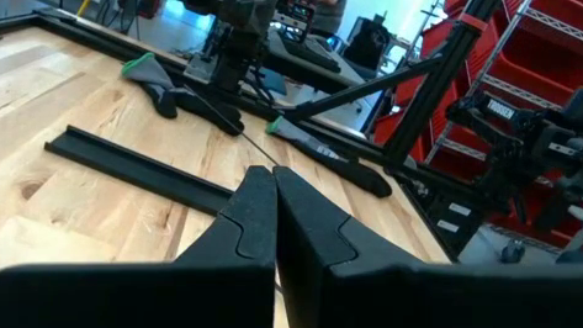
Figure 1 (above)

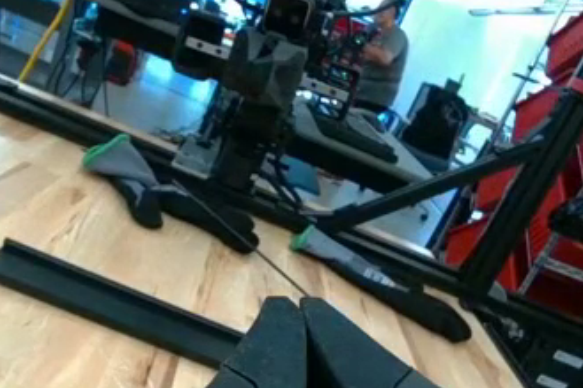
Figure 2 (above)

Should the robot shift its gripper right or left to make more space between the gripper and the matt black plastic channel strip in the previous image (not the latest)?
right

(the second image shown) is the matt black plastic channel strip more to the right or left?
left

